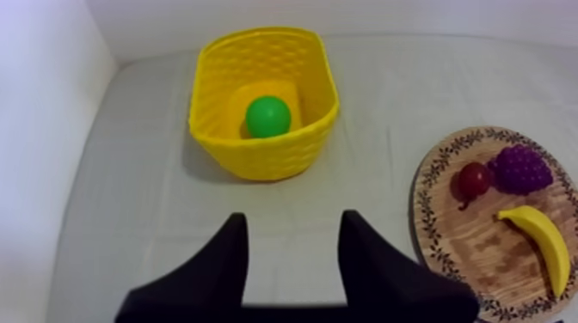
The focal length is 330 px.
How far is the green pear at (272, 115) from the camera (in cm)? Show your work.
True size ≈ 6.6 cm
Opposite edges: (245, 118), (290, 114)
Apparent size = √((290 − 245)² + (118 − 114)²) = 45 px
Distance = focal length × true size ÷ apparent size = 330 × 6.6 ÷ 45 = 48.4 cm
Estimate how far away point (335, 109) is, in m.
0.396
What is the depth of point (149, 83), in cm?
63.7
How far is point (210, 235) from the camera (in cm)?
44.7
